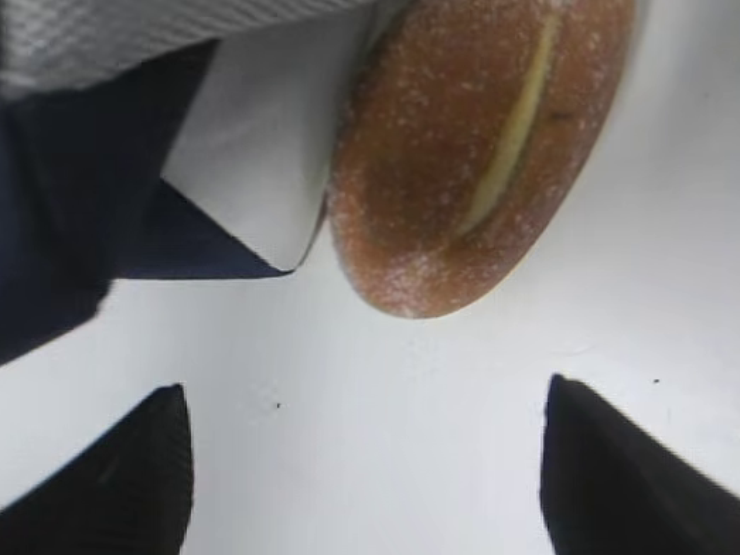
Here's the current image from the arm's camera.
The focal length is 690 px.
1. With respect to the gripper, is the bread at [481, 129] located on the left or on the right? Answer unknown if you can't see it.
Right
